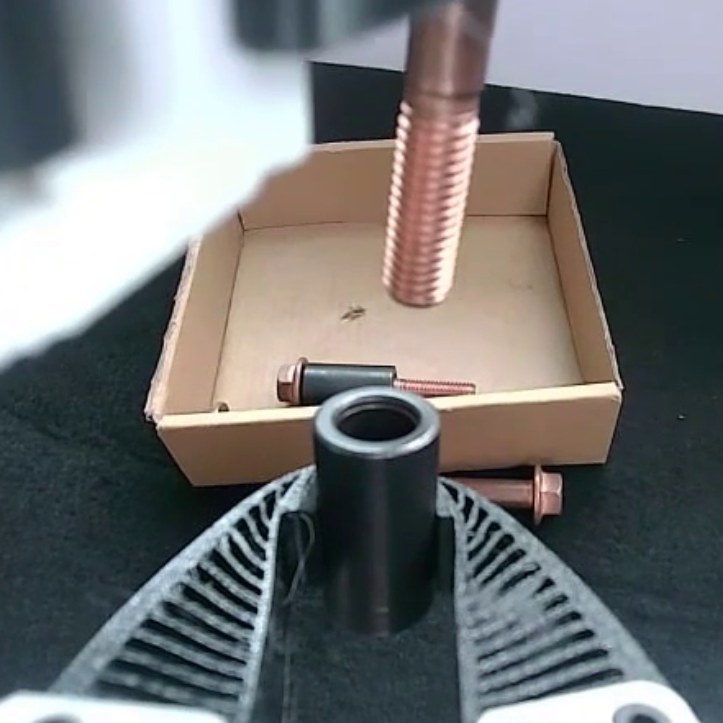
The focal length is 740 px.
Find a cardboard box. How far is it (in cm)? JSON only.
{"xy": [279, 287], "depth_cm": 33.8}
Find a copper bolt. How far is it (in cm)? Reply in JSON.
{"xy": [538, 494], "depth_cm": 24.8}
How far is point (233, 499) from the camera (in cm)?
27.3
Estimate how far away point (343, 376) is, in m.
0.28
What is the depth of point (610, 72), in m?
0.41
